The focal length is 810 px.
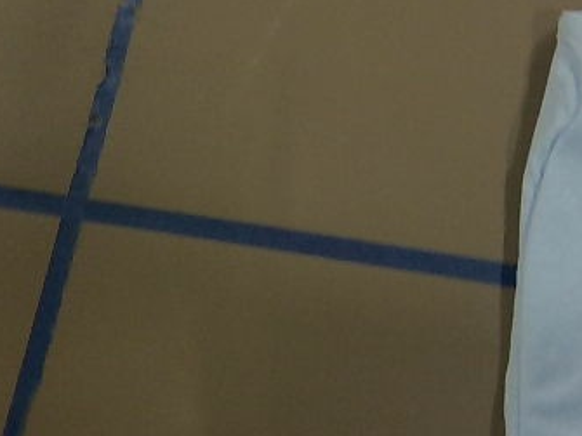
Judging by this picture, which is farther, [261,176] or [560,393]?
[261,176]

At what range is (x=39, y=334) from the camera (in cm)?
34.8

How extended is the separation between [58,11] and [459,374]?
0.826 ft

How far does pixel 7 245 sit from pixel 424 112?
194 mm

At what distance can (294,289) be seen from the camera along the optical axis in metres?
0.345

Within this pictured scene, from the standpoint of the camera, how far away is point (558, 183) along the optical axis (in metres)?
0.341

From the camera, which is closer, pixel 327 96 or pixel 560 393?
pixel 560 393

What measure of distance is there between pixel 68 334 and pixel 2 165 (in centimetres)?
8.5

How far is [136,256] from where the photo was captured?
13.94 inches

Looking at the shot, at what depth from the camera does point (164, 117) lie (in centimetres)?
37.2

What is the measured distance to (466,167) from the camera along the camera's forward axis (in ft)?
1.164

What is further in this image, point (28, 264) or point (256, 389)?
point (28, 264)

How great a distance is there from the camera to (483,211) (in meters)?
0.349

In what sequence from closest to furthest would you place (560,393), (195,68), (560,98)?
(560,393) → (560,98) → (195,68)

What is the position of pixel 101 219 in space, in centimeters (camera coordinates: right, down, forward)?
(-8.3, 0.1, 36.0)

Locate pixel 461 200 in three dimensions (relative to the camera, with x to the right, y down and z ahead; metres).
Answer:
(0.074, -0.008, 0.351)

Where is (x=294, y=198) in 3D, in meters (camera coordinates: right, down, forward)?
(0.002, -0.008, 0.356)

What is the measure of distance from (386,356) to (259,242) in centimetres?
7.3

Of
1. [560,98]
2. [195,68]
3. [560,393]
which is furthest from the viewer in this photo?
[195,68]

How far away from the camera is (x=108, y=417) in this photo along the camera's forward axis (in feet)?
1.102

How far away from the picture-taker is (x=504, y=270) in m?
0.341

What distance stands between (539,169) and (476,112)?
39mm

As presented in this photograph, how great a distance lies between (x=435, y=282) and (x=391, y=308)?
0.022 metres
